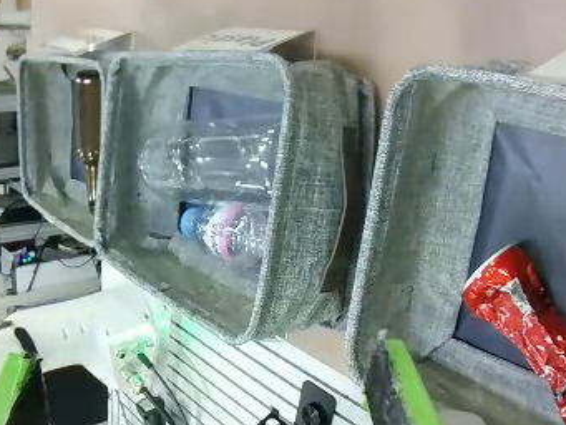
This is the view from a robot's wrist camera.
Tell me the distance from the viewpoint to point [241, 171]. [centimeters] Somewhere near 58.9 centimeters.
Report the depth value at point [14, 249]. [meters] 2.478 meters or so.
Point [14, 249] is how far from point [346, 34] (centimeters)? Looks like 237.1 centimeters.
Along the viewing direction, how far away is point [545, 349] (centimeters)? The depth is 34.1 centimeters.
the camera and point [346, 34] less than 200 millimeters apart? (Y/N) N
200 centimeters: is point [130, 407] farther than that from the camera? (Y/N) N
